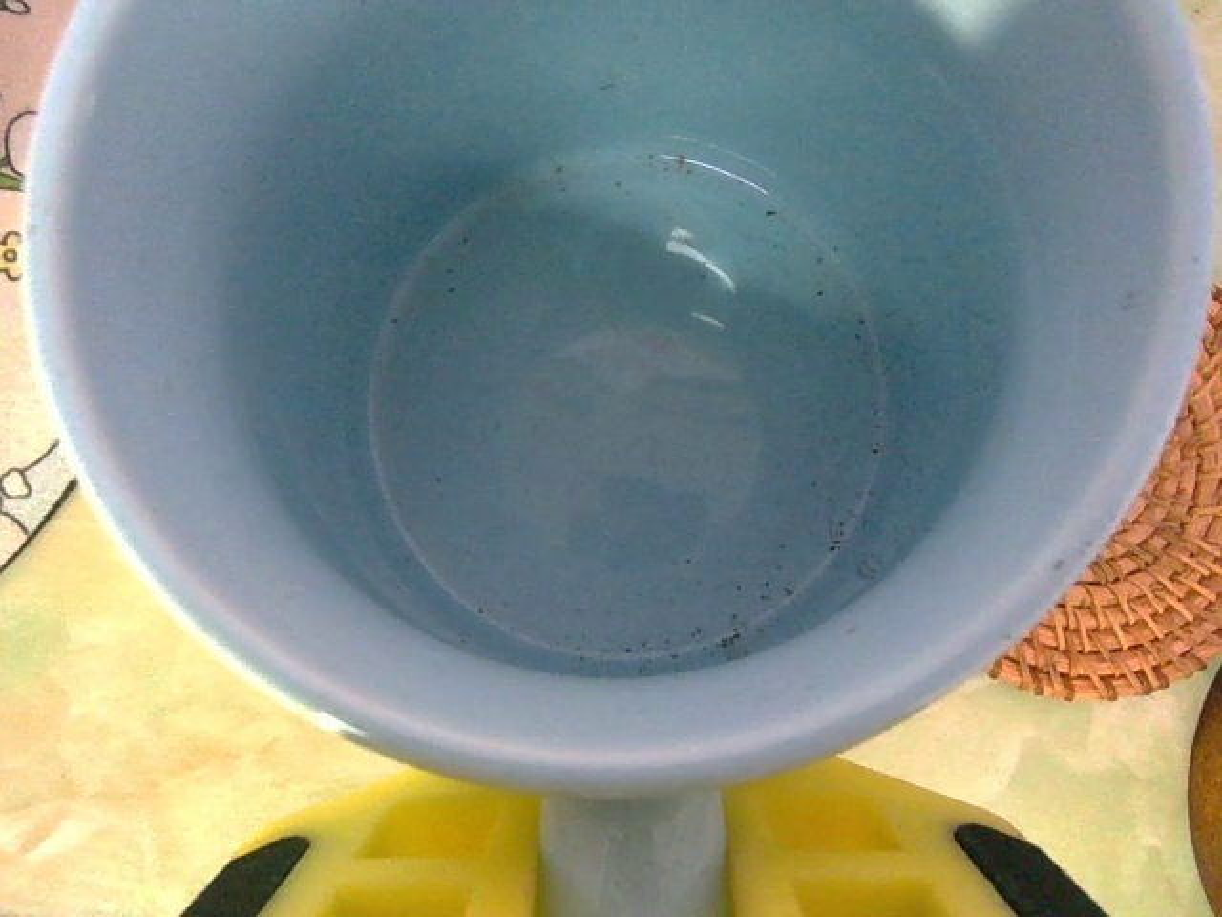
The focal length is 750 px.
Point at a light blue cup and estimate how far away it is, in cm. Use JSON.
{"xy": [608, 396], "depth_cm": 13.1}
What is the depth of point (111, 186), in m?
0.059
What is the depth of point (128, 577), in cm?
14.6
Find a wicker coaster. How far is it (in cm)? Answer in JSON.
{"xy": [1135, 629], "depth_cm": 16.7}
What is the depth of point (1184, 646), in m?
0.166
